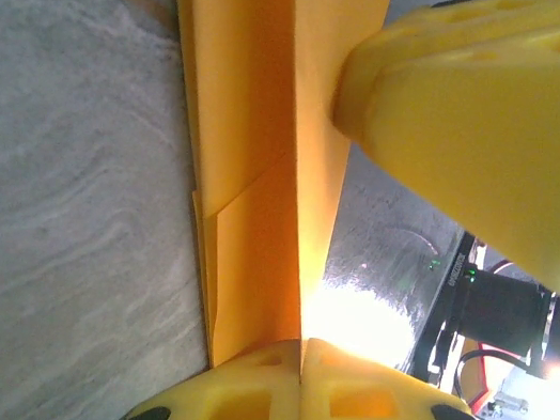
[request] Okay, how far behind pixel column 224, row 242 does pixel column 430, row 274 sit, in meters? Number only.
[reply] 0.20
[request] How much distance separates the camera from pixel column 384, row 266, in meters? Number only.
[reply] 0.17
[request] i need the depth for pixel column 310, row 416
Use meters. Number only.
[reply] 0.06
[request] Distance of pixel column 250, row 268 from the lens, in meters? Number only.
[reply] 0.08
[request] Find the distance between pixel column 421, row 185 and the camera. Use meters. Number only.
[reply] 0.06
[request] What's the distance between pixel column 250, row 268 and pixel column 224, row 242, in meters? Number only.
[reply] 0.01
